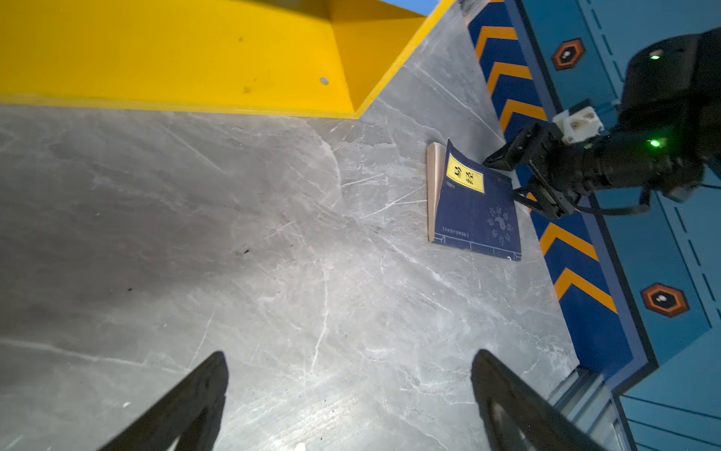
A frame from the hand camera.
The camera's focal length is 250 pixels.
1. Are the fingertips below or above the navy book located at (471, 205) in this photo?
Below.
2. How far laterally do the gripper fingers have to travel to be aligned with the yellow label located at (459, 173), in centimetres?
16.1 centimetres right.
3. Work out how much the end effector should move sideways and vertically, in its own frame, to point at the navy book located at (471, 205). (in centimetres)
17.8 centimetres right; 5.7 centimetres down.
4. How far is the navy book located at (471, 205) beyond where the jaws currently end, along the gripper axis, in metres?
Around 0.271 metres.
